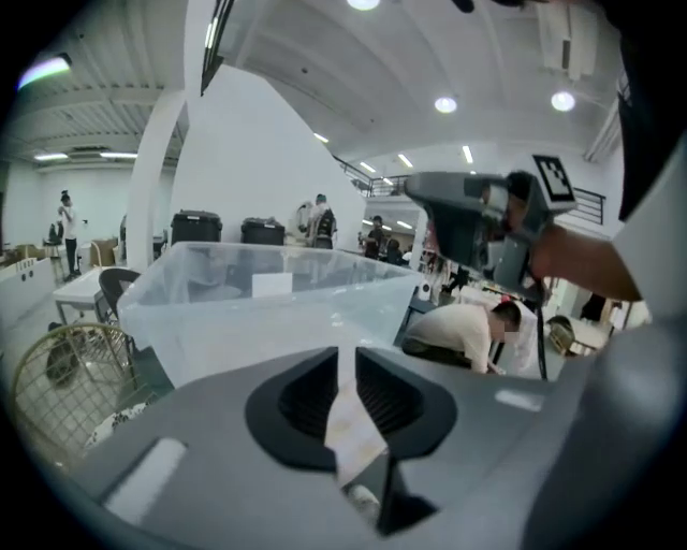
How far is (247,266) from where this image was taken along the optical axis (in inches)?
18.94

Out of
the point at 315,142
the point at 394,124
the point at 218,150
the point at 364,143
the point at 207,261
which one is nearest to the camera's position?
the point at 207,261

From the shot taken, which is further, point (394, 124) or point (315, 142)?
point (394, 124)

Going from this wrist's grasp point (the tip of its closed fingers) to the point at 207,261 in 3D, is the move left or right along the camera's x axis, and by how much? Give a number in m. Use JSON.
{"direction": "left", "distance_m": 0.406}

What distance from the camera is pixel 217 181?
185.3 centimetres

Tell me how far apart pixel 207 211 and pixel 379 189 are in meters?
6.35

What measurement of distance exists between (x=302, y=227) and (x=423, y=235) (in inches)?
146.32

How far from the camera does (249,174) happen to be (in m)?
2.16

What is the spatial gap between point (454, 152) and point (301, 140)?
21.911ft

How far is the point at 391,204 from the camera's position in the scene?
5.22 m

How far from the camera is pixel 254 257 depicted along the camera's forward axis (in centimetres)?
49.3

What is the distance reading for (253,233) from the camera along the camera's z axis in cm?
185.6

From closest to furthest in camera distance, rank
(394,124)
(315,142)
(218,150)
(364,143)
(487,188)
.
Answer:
(487,188), (218,150), (315,142), (394,124), (364,143)

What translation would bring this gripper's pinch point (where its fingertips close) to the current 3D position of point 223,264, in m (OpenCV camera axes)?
(-0.376, -0.064, 0.315)

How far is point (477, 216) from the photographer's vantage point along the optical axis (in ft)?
0.44

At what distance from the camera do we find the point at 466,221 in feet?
0.49

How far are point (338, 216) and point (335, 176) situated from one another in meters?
0.92

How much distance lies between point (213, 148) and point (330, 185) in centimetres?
233.7

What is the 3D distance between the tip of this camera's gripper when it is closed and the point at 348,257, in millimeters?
623

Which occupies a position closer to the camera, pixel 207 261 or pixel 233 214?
pixel 207 261

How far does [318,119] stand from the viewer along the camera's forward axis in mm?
5376

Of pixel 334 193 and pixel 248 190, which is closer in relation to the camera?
pixel 248 190

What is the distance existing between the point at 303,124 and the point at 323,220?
204.5 cm

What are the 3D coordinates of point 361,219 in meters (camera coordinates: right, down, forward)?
(0.446, -1.343, 4.343)

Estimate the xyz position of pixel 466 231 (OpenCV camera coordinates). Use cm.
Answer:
(13.6, -4.1, 15.4)

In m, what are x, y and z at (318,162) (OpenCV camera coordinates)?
(-0.555, -2.190, 2.988)
